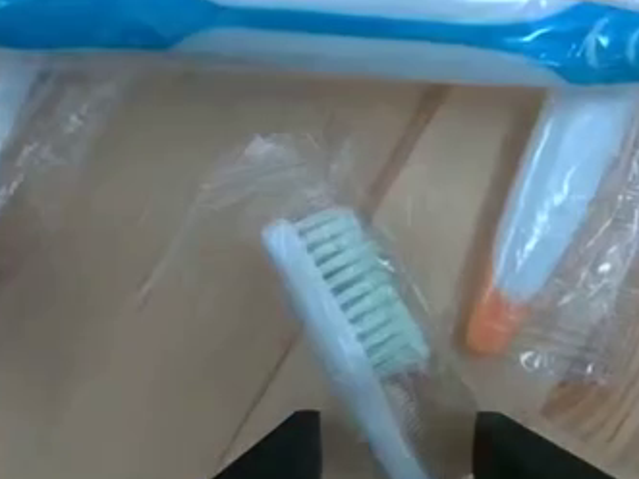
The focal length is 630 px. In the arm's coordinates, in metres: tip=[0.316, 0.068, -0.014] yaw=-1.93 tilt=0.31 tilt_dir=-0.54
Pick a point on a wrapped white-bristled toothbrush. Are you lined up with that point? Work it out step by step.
Wrapped white-bristled toothbrush: at (352, 313)
Spot straight below the gripper: (399, 434)
Error right in the image: about -0.008 m
Error up in the image: about 0.022 m
Image right, in the arm's axes = (cos(yaw), sin(yaw)) = (cos(-1.93), sin(-1.93)) = (-0.352, -0.936)
Image up, in the arm's axes = (-sin(yaw), cos(yaw)) = (0.936, -0.352)
Move = error right * image right + error up * image up = -0.008 * (-0.352, -0.936) + 0.022 * (0.936, -0.352) = (0.023, 0.000) m
Target = tip + move = (0.316, 0.068) + (0.023, 0.000) = (0.339, 0.068) m
Distance to move = sqrt(0.023^2 + 0.000^2) = 0.023 m
Lined up (within 0.02 m)? 0.023 >= 0.02, so no
